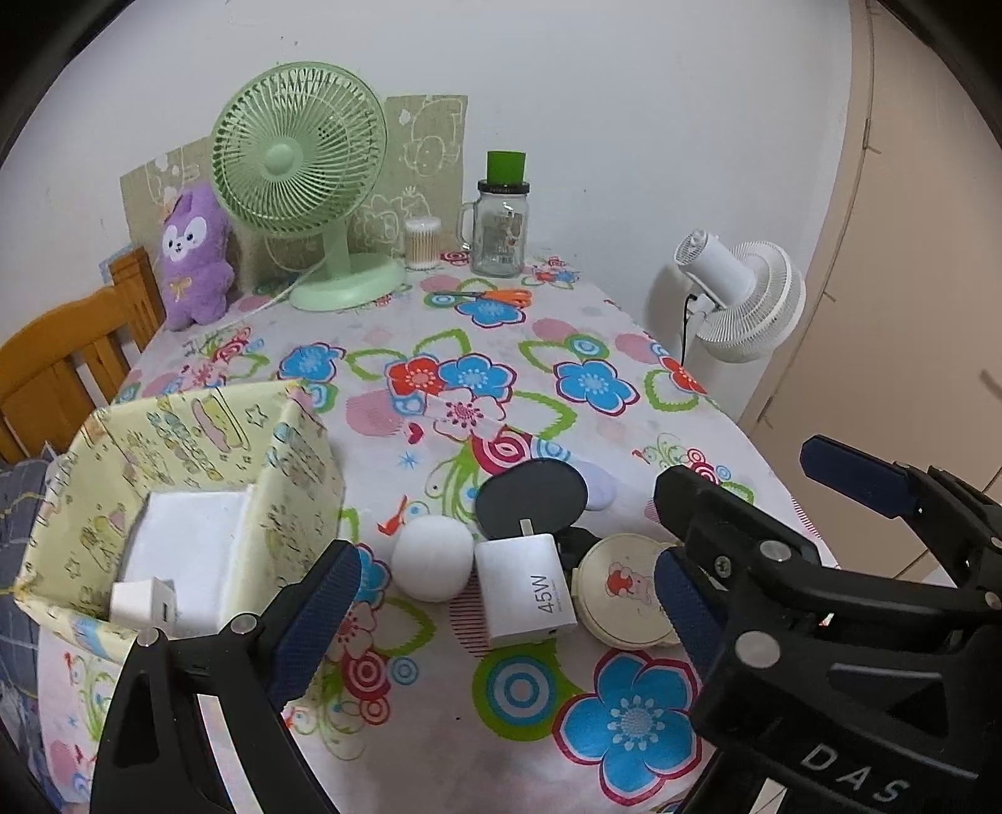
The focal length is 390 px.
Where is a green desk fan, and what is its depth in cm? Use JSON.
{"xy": [300, 156], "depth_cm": 26.6}
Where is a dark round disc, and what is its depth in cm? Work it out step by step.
Pixel: (531, 501)
Edges: (474, 502), (589, 493)
Size in pixels = sqrt((589 - 474)^2 + (502 - 493)^2) = 115 px
Actual size ≈ 7.4 cm
Distance from the camera = focal length * actual size / size in pixels = 390 * 7.4 / 115 = 25.1 cm
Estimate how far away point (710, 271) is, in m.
0.594
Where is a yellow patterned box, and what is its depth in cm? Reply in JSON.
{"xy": [188, 439], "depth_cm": 18.8}
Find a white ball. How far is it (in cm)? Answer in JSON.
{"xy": [433, 557], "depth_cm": 20.7}
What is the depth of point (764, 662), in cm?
3.7
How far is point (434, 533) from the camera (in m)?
0.218
